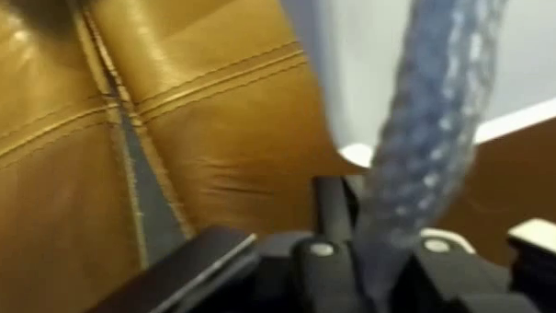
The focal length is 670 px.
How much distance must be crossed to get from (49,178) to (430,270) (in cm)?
22.0

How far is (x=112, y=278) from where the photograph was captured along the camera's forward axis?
10.67 inches

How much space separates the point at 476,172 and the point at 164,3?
0.16m

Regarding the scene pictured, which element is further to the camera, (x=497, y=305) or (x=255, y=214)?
(x=255, y=214)

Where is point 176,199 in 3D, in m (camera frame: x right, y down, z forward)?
(-0.047, 0.020, 0.309)

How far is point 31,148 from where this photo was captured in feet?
1.00

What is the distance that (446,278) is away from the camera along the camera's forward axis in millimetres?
117

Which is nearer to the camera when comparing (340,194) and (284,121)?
(340,194)

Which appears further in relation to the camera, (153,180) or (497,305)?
(153,180)

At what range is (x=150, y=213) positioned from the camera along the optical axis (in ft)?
0.98

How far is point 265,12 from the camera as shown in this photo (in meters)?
0.32

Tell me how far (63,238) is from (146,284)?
182mm

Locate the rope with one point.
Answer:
[452, 33]

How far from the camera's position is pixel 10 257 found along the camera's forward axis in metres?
0.28

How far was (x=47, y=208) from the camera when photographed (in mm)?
289

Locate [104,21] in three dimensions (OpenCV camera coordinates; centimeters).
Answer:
(-7.9, -6.1, 30.1)

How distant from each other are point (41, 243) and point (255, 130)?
110 mm

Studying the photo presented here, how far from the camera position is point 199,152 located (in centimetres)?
31.5
